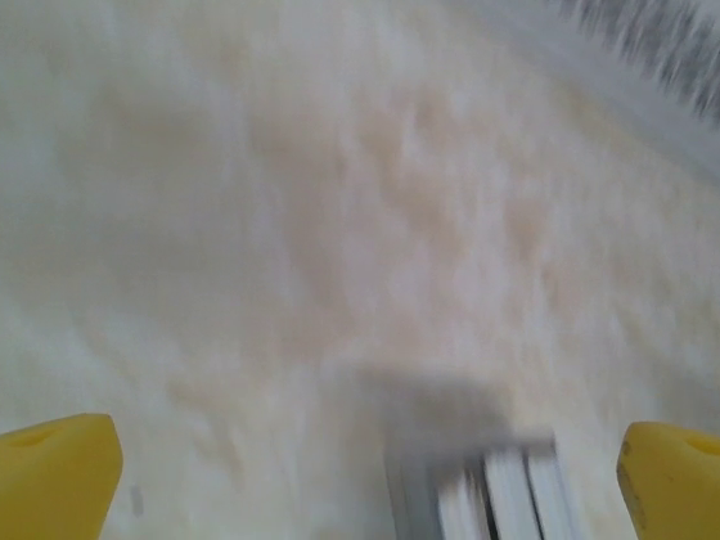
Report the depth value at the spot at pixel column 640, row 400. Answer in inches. 15.2
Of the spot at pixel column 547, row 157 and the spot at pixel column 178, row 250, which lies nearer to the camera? spot at pixel column 178, row 250
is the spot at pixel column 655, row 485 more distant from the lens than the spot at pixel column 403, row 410 no
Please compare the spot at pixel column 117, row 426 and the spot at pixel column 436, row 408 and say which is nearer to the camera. spot at pixel column 117, row 426
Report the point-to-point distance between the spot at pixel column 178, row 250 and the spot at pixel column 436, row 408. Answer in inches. 6.6
